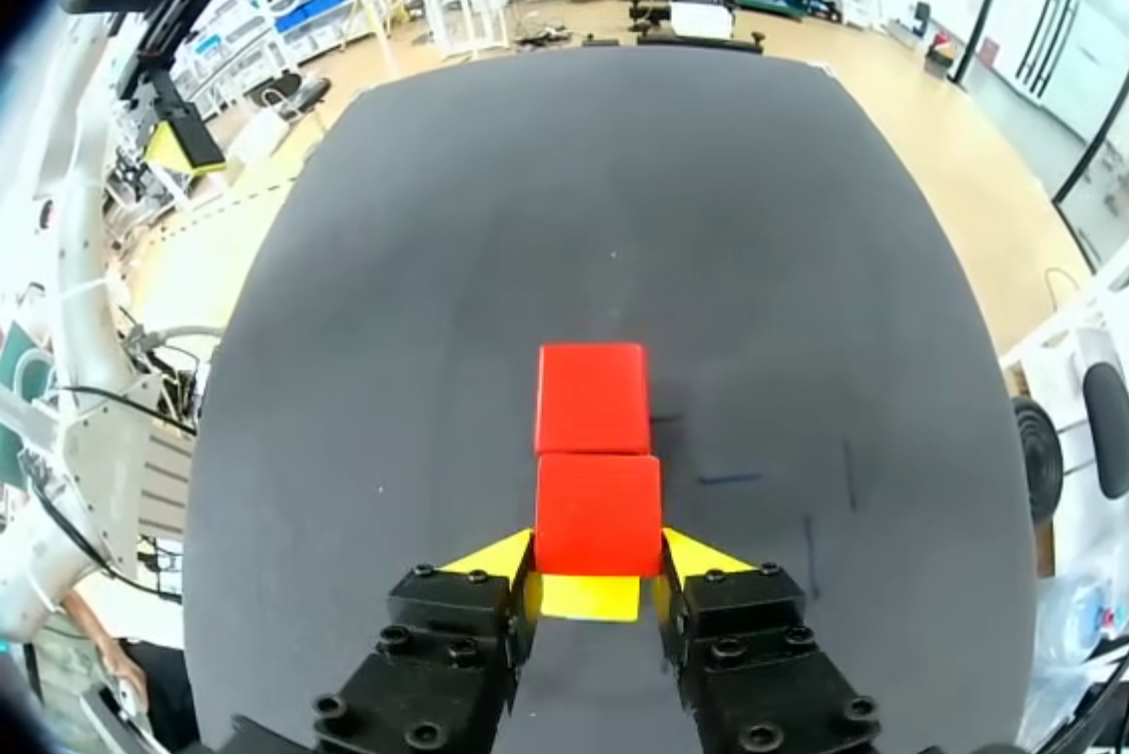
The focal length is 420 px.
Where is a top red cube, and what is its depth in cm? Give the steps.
Position in the image: (592, 385)
Opposite edges: (538, 399), (646, 399)
Size in the image = 646 - 538 = 108 px
Physical size ≈ 2.8 cm
Depth = focal length × physical size / size in the image = 420 × 2.8 / 108 = 10.9 cm
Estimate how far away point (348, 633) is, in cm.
18.0
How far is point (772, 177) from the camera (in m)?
0.307
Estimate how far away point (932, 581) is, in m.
0.182
